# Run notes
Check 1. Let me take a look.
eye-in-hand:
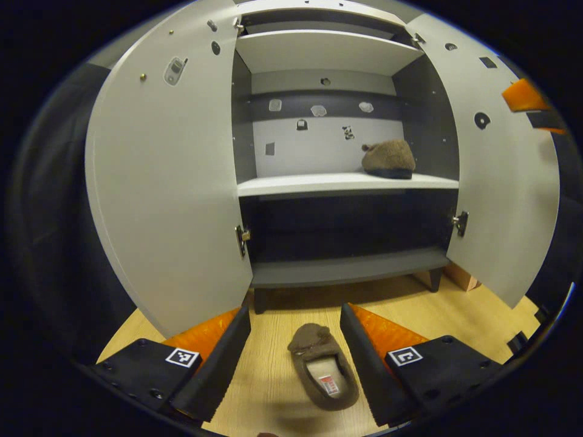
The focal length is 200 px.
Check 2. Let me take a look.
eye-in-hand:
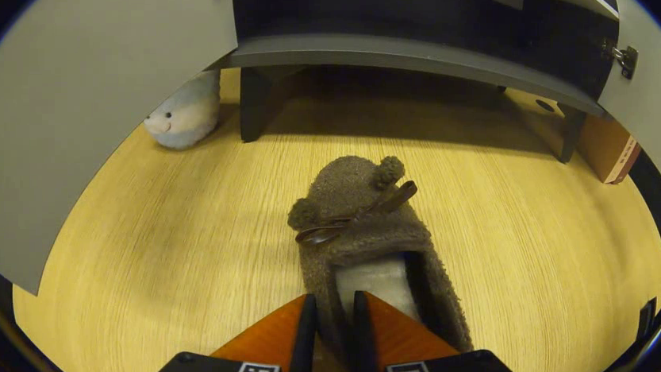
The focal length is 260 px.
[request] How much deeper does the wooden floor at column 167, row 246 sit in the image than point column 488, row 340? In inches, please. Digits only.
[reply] 2.2
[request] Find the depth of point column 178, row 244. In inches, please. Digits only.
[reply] 7.7
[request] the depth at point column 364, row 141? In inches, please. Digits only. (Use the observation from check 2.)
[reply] 11.5
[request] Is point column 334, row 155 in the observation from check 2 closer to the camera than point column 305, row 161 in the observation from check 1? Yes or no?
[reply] Yes.
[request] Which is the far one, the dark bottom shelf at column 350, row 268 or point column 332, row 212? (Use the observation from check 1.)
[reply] point column 332, row 212
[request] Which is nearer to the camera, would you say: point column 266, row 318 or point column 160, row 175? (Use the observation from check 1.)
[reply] point column 160, row 175
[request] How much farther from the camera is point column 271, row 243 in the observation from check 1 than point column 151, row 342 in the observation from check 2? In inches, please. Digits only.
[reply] 14.6
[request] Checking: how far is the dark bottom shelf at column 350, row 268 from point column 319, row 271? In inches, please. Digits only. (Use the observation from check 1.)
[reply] 2.5
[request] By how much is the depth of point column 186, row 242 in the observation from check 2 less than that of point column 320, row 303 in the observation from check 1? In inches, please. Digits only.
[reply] 7.4
